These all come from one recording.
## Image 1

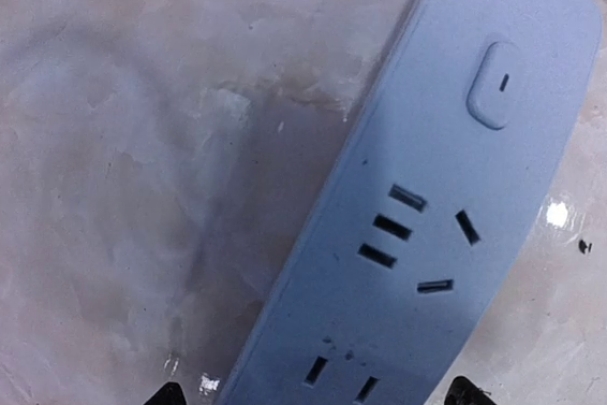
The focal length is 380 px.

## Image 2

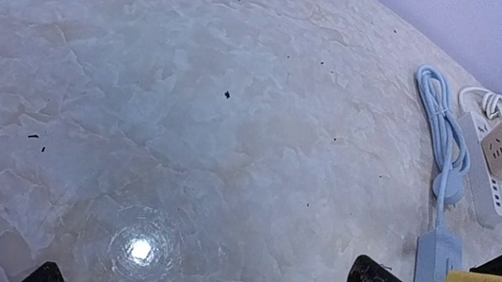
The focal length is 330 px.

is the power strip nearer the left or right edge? Right.
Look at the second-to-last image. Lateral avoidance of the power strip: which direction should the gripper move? Left.
